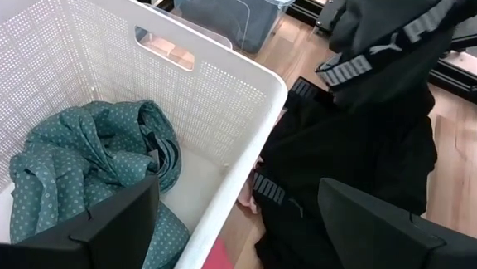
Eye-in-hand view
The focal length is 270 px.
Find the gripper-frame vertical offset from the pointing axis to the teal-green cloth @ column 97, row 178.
down by 10.1cm
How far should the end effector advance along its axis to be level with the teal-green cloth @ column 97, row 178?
about 21.5cm
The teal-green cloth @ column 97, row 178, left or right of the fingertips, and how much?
left by 16.4cm
